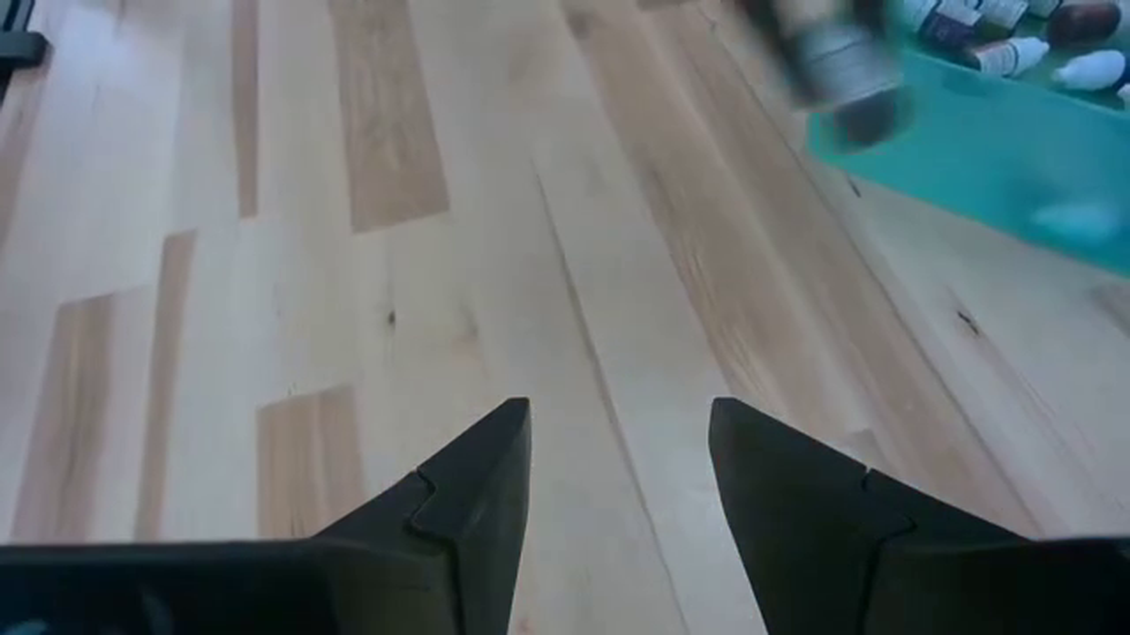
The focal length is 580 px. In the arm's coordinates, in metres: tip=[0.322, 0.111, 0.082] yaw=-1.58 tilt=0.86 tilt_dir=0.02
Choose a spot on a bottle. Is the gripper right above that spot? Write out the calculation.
Bottle: pixel (1007, 59)
Spot straight below the gripper: (609, 514)
Gap right in the image ≈ 0.204 m
Gap up in the image ≈ 0.213 m
Image right, in the arm's axes = (cos(yaw), sin(yaw)) = (cos(-1.58), sin(-1.58)) = (-0.009, -1.000)
Image up, in the arm's axes = (-sin(yaw), cos(yaw)) = (1.000, -0.009)
Move = gap right * image right + gap up * image up = 0.204 * (-0.009, -1.000) + 0.213 * (1.000, -0.009) = (0.211, -0.206) m
Target = tip + move = (0.322, 0.111) + (0.211, -0.206) = (0.533, -0.095) m
Distance to move = sqrt(0.211^2 + (-0.206)^2) = 0.295 m
Lined up (within 0.02 m)? 0.295 >= 0.02, so no
